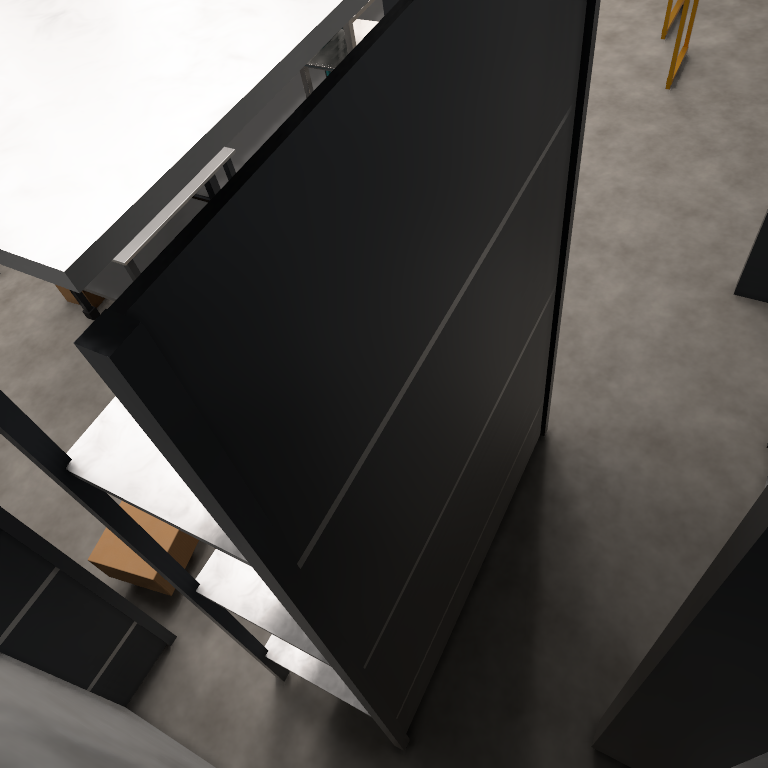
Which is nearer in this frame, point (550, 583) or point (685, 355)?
point (550, 583)

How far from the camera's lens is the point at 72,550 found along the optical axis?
3179 millimetres

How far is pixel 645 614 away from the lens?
2.669m

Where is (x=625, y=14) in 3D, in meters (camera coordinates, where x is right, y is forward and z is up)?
(1.948, 5.369, 2.981)

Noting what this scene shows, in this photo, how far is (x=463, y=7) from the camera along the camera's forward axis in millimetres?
1023

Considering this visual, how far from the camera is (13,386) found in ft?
12.654

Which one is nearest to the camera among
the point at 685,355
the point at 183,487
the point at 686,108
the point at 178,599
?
the point at 183,487

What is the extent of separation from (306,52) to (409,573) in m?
1.411

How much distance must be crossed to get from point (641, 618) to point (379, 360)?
206.9 cm

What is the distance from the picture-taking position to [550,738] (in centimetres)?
245.9

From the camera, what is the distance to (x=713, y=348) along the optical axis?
337.3 cm

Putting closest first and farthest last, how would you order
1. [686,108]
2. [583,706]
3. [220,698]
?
[583,706]
[220,698]
[686,108]

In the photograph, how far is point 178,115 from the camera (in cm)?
64.9

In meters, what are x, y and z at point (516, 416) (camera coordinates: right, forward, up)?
(0.498, 2.504, -0.122)

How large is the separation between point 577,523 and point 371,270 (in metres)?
2.236

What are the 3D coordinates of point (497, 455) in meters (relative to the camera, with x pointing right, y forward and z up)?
(0.411, 2.411, -0.259)

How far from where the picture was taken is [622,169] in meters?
4.267

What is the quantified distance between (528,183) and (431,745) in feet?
6.711

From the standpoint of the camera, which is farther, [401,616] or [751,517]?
[401,616]

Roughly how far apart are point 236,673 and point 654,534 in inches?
73.02

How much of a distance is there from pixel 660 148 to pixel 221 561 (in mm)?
3900

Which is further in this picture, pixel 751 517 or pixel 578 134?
pixel 578 134

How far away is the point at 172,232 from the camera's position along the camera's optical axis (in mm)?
4001
